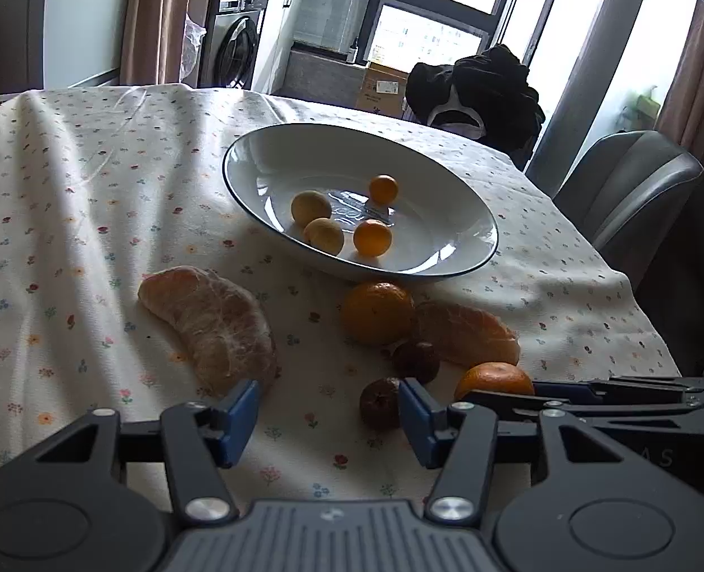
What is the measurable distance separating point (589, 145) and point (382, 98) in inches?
57.87

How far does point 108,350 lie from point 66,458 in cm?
11.9

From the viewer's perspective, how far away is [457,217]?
339 mm

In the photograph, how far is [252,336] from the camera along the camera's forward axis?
194mm

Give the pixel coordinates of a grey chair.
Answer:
(628, 188)

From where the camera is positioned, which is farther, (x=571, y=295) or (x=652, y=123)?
(x=652, y=123)

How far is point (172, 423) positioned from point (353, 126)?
19.00 inches

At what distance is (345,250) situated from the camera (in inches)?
11.36

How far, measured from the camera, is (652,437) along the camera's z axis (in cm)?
10.3

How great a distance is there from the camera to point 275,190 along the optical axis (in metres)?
0.310

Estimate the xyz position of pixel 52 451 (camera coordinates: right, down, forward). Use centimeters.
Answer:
(-6.2, 3.5, 6.6)

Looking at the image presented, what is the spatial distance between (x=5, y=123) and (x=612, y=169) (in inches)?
56.17

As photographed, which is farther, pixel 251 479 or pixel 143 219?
pixel 143 219

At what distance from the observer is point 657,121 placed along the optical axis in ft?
3.249

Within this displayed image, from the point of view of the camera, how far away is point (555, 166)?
49.76 inches

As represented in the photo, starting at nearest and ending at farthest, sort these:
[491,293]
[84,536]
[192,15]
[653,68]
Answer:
[84,536] < [491,293] < [653,68] < [192,15]

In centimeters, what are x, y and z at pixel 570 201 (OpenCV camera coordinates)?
(72.2, -27.4, 122.2)

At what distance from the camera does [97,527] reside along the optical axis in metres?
0.047

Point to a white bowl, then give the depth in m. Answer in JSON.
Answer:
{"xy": [448, 205], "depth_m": 0.349}
